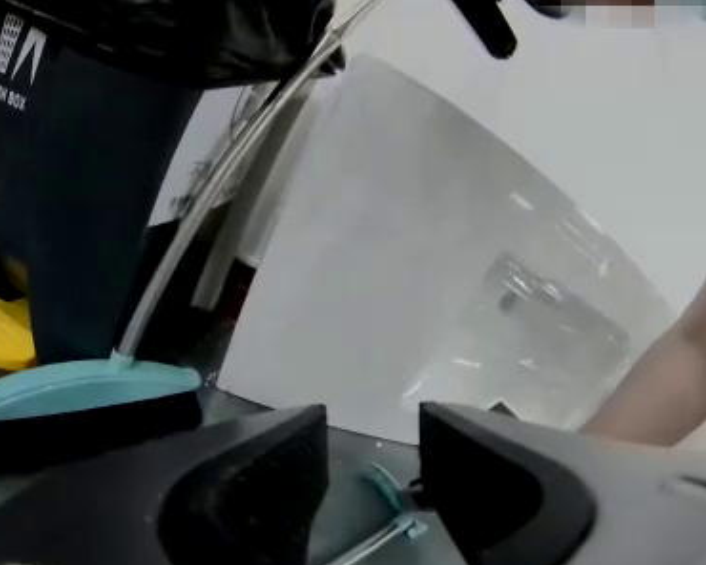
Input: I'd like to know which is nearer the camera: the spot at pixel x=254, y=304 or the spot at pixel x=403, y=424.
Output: the spot at pixel x=254, y=304
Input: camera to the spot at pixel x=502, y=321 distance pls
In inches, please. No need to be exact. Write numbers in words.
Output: sixteen inches
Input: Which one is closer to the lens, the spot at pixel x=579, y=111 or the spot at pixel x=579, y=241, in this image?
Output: the spot at pixel x=579, y=241
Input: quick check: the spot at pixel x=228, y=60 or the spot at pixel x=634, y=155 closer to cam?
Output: the spot at pixel x=228, y=60
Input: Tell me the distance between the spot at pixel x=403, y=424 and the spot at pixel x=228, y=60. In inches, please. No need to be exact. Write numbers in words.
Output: twenty-one inches
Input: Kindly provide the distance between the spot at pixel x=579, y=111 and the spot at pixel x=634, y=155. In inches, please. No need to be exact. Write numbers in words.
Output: eleven inches
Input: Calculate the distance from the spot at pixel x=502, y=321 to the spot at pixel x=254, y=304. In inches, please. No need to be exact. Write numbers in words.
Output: fourteen inches
